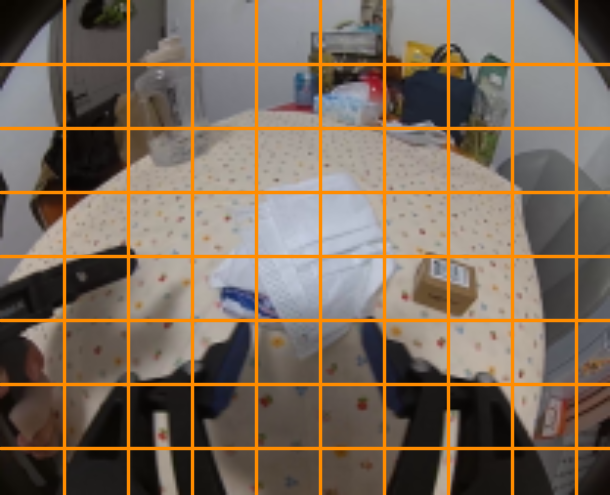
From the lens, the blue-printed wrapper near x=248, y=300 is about 14.4 centimetres away.
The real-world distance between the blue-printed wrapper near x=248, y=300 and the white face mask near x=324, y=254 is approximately 5.6 centimetres.
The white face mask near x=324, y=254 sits 13.1 centimetres from the camera.
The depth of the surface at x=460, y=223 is 23.5 centimetres.
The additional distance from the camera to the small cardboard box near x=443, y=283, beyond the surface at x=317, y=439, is 4.0 centimetres.
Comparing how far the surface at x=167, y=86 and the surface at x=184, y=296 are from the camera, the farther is the surface at x=167, y=86.
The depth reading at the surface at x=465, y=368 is 12.7 centimetres.
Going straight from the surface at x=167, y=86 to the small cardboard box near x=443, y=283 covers 42.2 centimetres.
